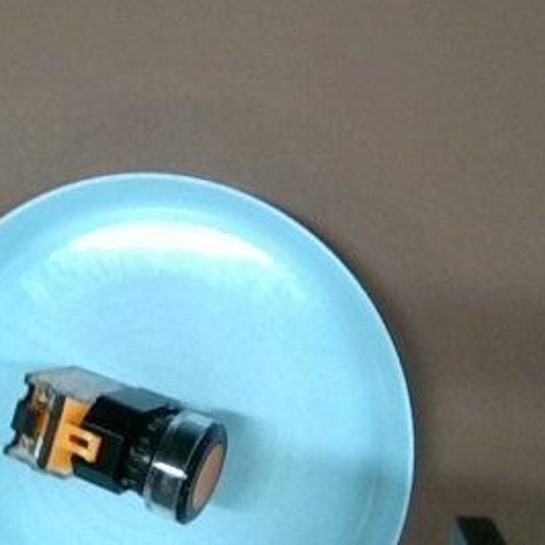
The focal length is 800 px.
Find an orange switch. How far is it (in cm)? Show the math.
Location: (115, 447)
Endpoints: (101, 485), (138, 388)
Size in pixels = √((138 − 101)² + (485 − 388)²) = 104 px
Actual size ≈ 3.5 cm
Distance = focal length × actual size / size in pixels = 800 × 3.5 / 104 = 26.9 cm
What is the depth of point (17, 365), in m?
0.295
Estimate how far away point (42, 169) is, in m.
0.299
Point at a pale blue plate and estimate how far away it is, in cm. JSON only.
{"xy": [291, 294], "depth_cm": 27.5}
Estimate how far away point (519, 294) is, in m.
0.273
